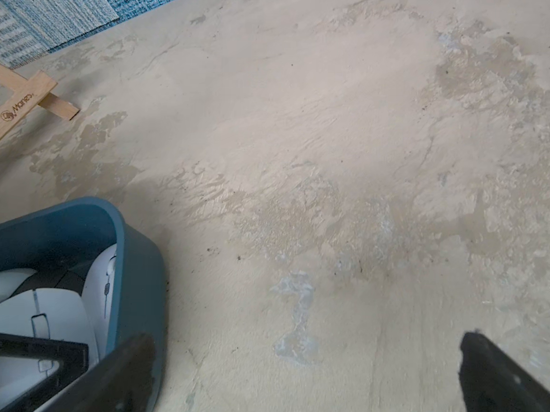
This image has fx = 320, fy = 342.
If the end effector travels 47 centimeters straight along where it's pointed, does it stop short of the wooden easel near (33, 89)?
Answer:
no
How far left or right should I steer the arm to line up with the wooden easel near (33, 89)? A rough figure will do.
Answer:
30 centimeters left or so.
